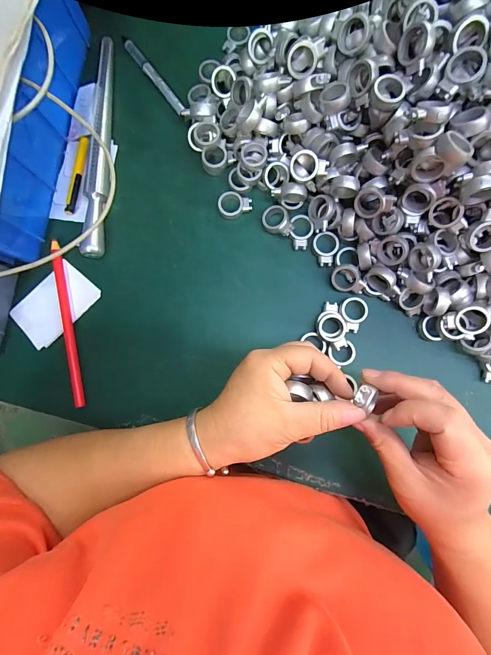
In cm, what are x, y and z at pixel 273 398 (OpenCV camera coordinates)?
(1.9, 4.8, 21.3)

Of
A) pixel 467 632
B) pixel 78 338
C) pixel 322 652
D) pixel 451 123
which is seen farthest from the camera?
pixel 78 338

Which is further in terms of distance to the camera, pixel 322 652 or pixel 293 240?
pixel 293 240

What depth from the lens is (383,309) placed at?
31.1cm

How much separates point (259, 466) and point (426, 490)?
0.473ft

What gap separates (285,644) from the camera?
0.15 meters

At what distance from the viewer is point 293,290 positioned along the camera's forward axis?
1.042 feet

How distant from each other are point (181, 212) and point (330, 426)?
253 millimetres

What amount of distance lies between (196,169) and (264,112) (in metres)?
0.09

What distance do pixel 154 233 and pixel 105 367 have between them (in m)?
0.15

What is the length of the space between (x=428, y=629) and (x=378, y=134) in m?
0.35

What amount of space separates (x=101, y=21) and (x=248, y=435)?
0.46 meters

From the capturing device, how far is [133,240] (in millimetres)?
328

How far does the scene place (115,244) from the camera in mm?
327

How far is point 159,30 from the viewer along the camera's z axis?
359mm

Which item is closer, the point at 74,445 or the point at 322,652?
the point at 322,652

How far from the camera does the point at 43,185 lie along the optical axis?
314mm

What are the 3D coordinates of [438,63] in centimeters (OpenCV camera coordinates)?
(15.0, -20.5, 24.5)

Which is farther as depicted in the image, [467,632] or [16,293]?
[16,293]

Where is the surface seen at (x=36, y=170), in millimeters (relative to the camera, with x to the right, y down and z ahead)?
(-200, -150, 301)

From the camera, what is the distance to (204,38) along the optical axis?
0.37 m

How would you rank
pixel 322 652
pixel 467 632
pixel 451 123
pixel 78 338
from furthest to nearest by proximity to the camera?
1. pixel 78 338
2. pixel 451 123
3. pixel 467 632
4. pixel 322 652

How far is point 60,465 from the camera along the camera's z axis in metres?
0.23
